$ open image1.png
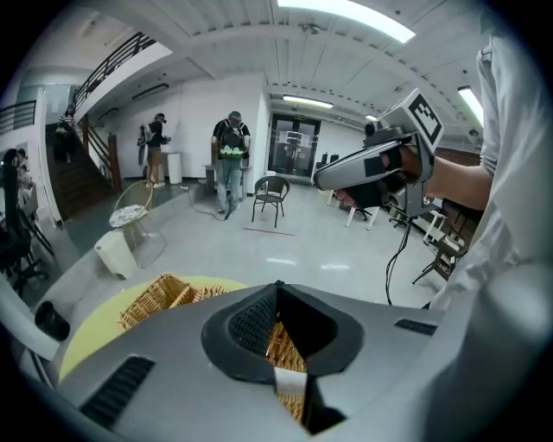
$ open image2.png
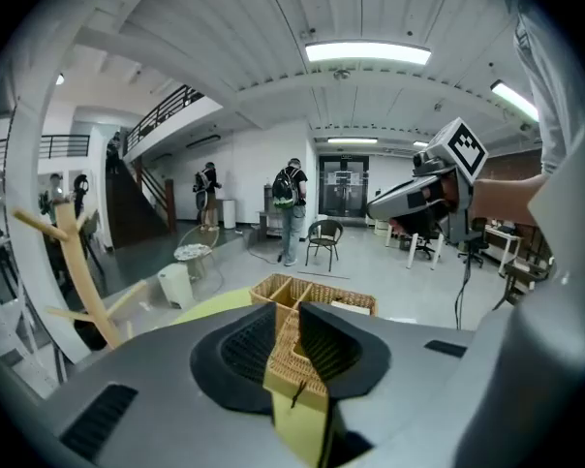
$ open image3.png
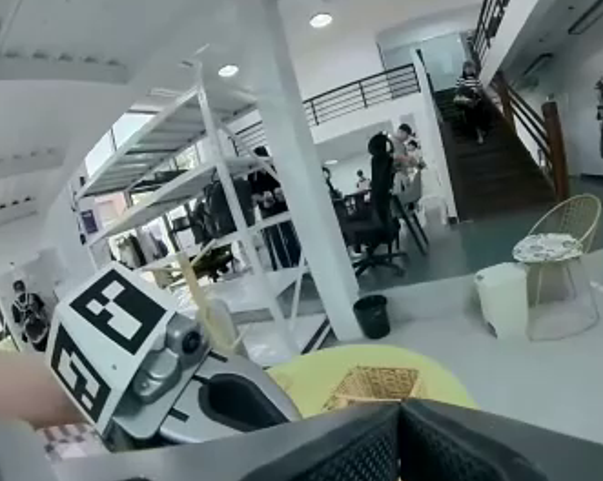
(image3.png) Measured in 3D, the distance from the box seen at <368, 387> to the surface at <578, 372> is 4 ft.
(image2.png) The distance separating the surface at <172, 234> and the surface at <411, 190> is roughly 13 ft.
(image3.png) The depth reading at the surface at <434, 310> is 6 ft.
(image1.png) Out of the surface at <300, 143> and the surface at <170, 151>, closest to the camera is the surface at <170, 151>.
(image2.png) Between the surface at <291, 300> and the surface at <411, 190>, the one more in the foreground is the surface at <411, 190>.
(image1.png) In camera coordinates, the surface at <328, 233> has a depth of 7 ft.
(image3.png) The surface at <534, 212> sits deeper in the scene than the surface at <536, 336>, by 4 ft.
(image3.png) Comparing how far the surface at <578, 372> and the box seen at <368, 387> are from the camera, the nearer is the box seen at <368, 387>.
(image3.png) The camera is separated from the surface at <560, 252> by 3 ft.
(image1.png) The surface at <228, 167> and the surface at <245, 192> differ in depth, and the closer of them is the surface at <228, 167>.
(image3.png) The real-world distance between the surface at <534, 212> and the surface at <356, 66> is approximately 20 ft.
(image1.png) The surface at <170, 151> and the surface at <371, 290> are 15 ft apart.
